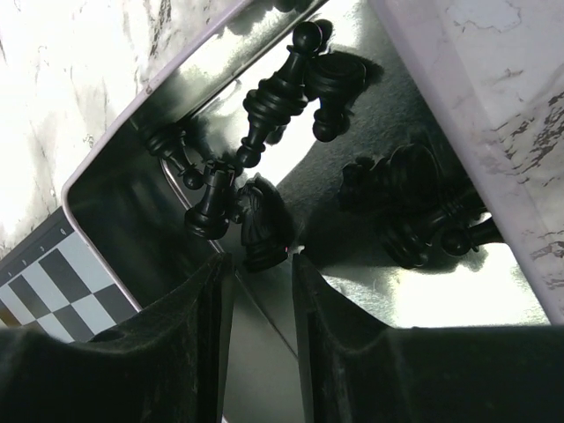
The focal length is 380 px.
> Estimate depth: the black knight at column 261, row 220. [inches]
Around 5.5 inches.
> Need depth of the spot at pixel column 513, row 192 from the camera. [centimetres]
Around 10.5 centimetres.
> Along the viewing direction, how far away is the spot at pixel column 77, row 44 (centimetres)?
Maybe 15.4 centimetres.
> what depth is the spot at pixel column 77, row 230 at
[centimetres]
Estimated at 12.3 centimetres.
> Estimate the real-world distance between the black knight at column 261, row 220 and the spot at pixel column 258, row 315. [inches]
My estimate is 2.2 inches.
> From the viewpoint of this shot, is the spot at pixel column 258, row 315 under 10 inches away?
yes
